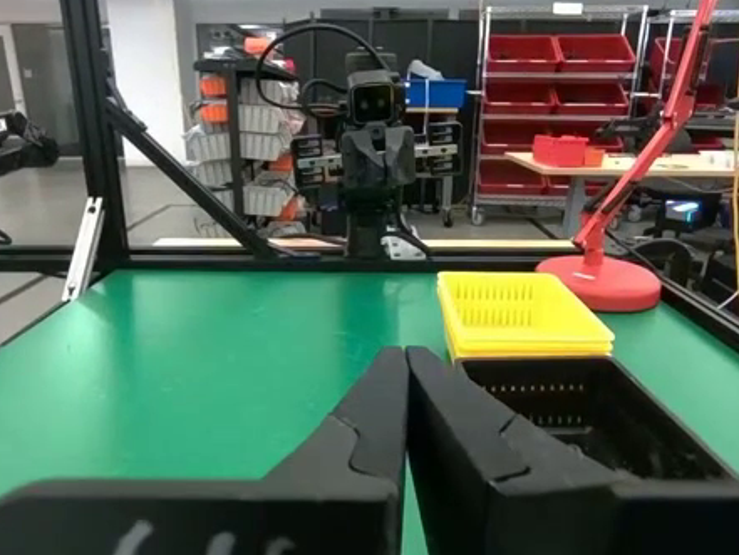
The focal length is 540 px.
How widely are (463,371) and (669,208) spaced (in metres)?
3.201

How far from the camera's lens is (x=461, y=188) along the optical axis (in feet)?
12.953

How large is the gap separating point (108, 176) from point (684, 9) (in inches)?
178.22

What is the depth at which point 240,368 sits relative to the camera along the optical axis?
1.575ft

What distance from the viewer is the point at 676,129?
681mm

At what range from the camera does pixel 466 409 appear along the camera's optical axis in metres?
0.077

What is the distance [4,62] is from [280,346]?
4.383 m

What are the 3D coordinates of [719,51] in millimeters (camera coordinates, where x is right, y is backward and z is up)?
(2012, -3148, 1302)

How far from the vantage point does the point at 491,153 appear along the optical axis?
3.663 meters

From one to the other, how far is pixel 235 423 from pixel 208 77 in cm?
243.8

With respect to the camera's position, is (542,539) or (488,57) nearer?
(542,539)

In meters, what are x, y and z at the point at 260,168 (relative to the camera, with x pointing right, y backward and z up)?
(-0.578, -2.849, 0.577)

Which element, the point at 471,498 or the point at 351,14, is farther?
the point at 351,14

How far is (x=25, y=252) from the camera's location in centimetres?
76.1

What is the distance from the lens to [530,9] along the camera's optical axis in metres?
3.674

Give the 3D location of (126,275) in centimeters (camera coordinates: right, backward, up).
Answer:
(-32.5, -71.2, 0.2)

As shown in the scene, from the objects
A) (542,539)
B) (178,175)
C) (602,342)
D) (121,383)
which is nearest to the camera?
(542,539)

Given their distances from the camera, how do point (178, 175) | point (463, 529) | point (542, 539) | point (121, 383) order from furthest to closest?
point (178, 175) > point (121, 383) > point (463, 529) > point (542, 539)

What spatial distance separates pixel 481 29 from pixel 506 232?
1370mm

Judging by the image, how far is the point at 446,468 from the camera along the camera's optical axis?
74 millimetres

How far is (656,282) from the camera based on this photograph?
0.628m

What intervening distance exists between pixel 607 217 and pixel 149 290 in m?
0.560

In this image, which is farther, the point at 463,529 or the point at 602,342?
the point at 602,342
